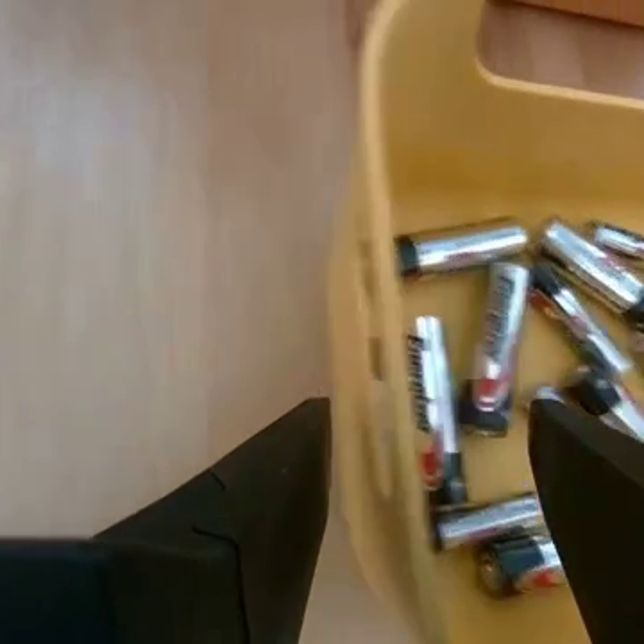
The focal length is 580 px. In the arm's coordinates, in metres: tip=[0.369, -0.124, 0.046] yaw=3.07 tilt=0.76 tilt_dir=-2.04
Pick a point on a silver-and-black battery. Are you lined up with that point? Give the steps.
Silver-and-black battery: pixel (489, 390)
Going straight down, the gripper lands at: (359, 458)
Gap right in the image ≈ 0.039 m
Gap up in the image ≈ 0.020 m
Image right, in the arm's axes = (cos(yaw), sin(yaw)) = (cos(3.07), sin(3.07)) = (-0.997, 0.072)
Image up, in the arm's axes = (-sin(yaw), cos(yaw)) = (-0.072, -0.997)
Move = gap right × image right + gap up × image up = 0.039 × (-0.997, 0.072) + 0.020 × (-0.072, -0.997) = (-0.040, -0.017) m
New position = tip + move = (0.369, -0.124) + (-0.040, -0.017) = (0.329, -0.141) m
Distance to move = √((-0.040)² + (-0.017)²) = 0.043 m
Lined up (within 0.02 m)? 0.043 ≥ 0.02, so no
